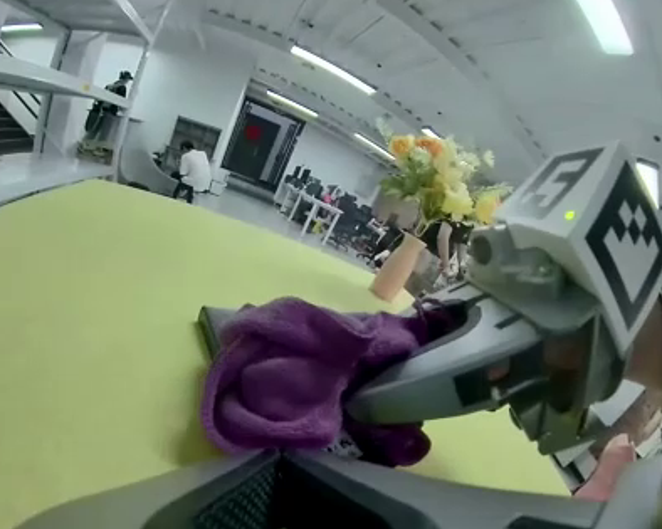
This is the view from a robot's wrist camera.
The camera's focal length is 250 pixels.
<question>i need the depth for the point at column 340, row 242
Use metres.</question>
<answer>The z-distance from the camera to the point at column 340, row 242 is 5.666 m.</answer>
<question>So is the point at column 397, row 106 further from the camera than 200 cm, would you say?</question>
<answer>Yes.</answer>
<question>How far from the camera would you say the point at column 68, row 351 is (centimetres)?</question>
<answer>Seen from the camera, the point at column 68, row 351 lies at a depth of 8.9 cm.</answer>
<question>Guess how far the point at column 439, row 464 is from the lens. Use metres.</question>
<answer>The range from the camera to the point at column 439, row 464 is 0.179 m.</answer>
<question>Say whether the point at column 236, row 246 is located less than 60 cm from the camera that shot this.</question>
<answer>Yes.</answer>
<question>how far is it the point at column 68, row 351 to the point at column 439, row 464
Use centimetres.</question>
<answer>The distance of the point at column 68, row 351 from the point at column 439, row 464 is about 29.6 cm.</answer>
